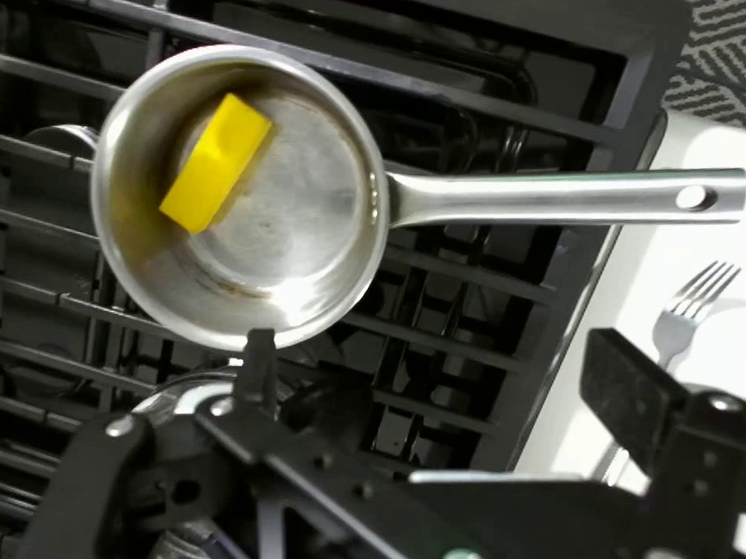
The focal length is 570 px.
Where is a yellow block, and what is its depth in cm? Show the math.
Pixel: (215, 162)
Opposite edges: (177, 222), (252, 106)
Span in pixels = sqrt((252 - 177)^2 + (222 - 106)^2) = 138 px
Physical span: about 8.3 cm
Distance = focal length * physical span / span in pixels = 570 * 8.3 / 138 = 34.3 cm
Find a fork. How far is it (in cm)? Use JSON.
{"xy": [681, 317], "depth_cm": 41.0}
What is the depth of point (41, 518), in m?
0.086
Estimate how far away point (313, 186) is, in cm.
36.0
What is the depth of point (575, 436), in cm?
41.9
